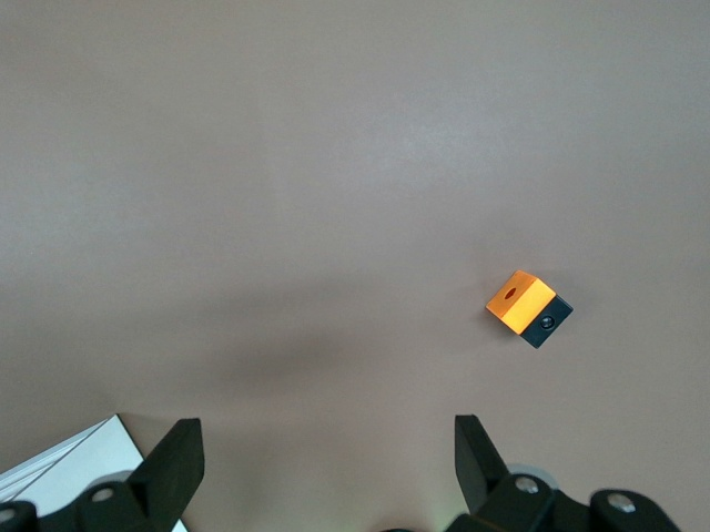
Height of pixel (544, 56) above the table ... 0.0 inches
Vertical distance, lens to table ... 24.3 inches
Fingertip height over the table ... 18.3 inches
